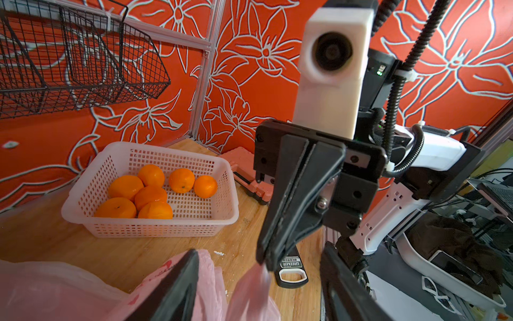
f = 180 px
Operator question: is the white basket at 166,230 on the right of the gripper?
no
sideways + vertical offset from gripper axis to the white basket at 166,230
left: 223 millimetres / down: 257 millimetres
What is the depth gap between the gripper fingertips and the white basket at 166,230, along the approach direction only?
~246 millimetres
